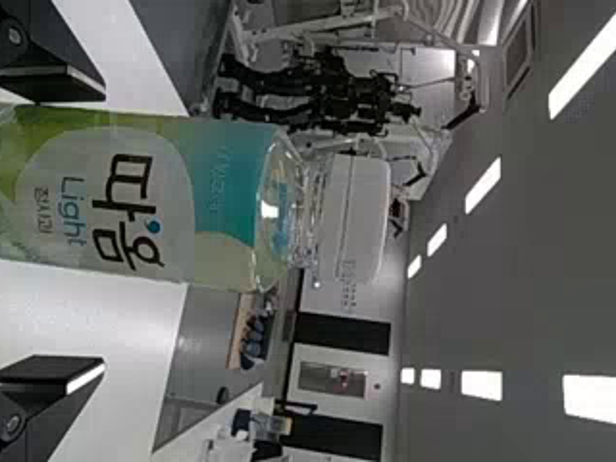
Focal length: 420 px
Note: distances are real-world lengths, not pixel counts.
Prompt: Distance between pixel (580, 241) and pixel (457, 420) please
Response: Approx. 3.23 metres.

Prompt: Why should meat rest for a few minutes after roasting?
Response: Resting helps the meat keep its juices when it is cut.

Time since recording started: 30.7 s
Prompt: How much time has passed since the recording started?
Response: 30.7 s

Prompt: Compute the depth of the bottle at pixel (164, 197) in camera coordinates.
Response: Approx. 0.12 metres.

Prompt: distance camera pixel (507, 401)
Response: Approx. 4.13 metres.

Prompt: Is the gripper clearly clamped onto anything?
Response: No, its jaws look open

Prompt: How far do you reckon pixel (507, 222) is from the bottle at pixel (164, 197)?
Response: Approx. 5.14 metres.

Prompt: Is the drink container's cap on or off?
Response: On

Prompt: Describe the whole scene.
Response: A drink bottle with a green and blue label and a white cap is close to the camera, between two black gripper jaws. The view is turned sideways and shows a large indoor room with rows of bright ceiling lights. Black machinery hangs from a pale frame in the background, and there are dark doorways in the far wall.

